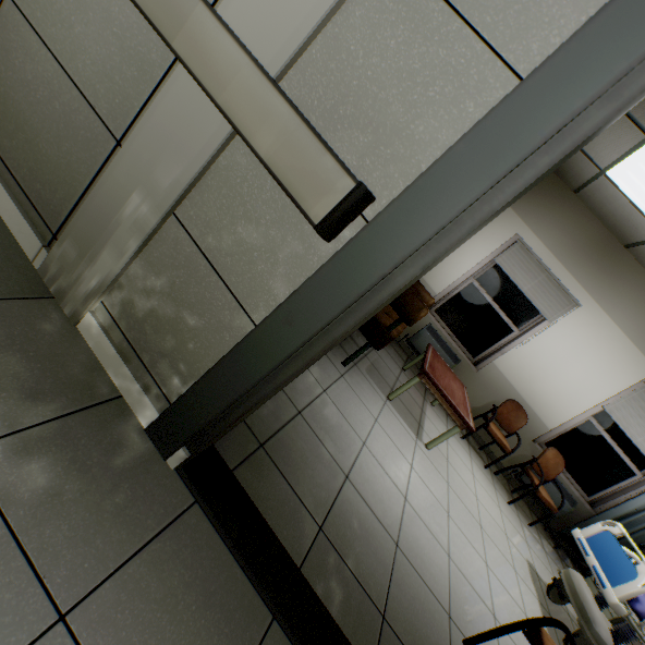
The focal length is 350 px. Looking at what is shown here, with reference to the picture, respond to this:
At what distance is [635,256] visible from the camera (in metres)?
4.73

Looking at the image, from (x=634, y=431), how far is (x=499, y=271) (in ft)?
9.68

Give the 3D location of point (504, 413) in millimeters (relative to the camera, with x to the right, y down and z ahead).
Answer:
(2773, 1390, 5279)

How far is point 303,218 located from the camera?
1.08 metres

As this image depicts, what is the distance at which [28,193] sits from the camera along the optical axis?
57.1 inches

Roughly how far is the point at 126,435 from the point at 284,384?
0.63 meters

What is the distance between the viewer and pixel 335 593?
153 centimetres

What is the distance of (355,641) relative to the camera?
4.75ft

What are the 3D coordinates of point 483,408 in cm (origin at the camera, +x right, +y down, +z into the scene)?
(261, 140, 564)

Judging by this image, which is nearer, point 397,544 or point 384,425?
point 397,544

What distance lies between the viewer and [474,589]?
8.17ft

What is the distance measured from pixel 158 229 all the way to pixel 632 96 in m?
1.37

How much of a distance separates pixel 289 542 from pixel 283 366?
91 cm

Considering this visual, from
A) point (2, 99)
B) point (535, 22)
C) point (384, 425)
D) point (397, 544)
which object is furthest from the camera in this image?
point (384, 425)

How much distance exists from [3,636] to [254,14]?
1.70 m

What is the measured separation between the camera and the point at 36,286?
4.59 feet

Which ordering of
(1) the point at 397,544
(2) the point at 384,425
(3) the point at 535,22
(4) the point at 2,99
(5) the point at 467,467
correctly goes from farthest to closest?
(5) the point at 467,467 → (2) the point at 384,425 → (1) the point at 397,544 → (4) the point at 2,99 → (3) the point at 535,22

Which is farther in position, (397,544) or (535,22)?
(397,544)

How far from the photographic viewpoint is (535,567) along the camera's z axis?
12.7 feet

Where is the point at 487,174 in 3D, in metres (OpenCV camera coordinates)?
(0.41, -0.37, 0.88)

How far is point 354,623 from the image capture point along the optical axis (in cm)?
150

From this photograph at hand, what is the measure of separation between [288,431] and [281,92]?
1.66 meters

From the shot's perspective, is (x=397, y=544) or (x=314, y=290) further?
(x=397, y=544)
